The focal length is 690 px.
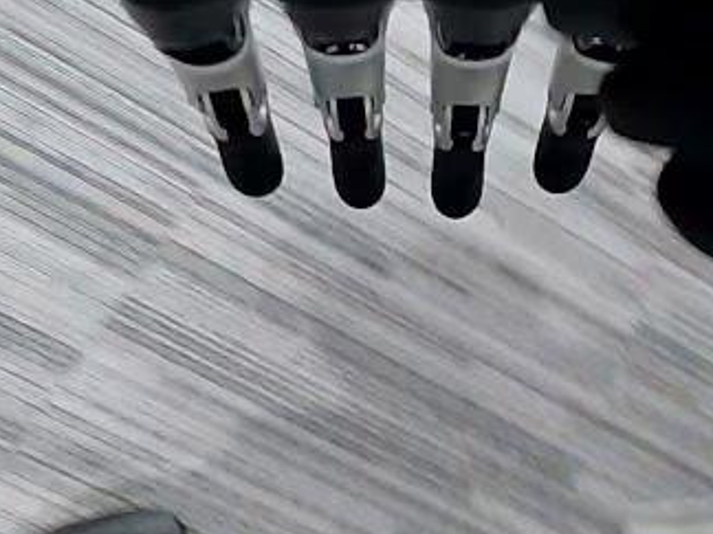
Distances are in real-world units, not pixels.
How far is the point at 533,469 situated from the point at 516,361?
110 mm

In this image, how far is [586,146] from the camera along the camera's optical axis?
17.0 centimetres

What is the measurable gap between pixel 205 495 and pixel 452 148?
492 mm

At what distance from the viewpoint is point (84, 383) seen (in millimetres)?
608

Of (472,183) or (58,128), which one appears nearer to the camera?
(472,183)

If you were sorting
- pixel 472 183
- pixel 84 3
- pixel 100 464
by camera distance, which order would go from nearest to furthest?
1. pixel 472 183
2. pixel 100 464
3. pixel 84 3

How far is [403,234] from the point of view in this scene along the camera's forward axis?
2.338ft

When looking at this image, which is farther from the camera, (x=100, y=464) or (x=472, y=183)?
(x=100, y=464)

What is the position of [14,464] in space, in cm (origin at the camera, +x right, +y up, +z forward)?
(-27.0, -16.0, 57.7)

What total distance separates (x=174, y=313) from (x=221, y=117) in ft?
1.64

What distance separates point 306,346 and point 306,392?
4.4cm

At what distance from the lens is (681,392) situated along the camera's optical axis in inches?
27.48

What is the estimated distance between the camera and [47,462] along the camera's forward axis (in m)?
0.58

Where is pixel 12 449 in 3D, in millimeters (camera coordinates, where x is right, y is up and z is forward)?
(-272, -149, 582)

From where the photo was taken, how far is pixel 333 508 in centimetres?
60.0

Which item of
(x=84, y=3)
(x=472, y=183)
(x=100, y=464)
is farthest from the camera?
(x=84, y=3)

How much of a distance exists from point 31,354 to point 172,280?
0.13 meters

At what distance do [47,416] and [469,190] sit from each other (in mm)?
509

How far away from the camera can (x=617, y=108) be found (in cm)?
6.3

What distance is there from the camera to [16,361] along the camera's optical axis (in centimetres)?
60.7

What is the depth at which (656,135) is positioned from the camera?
0.199 feet

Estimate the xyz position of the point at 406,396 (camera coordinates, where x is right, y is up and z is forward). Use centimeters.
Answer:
(4.6, -12.5, 64.9)

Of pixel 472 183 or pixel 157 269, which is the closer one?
pixel 472 183
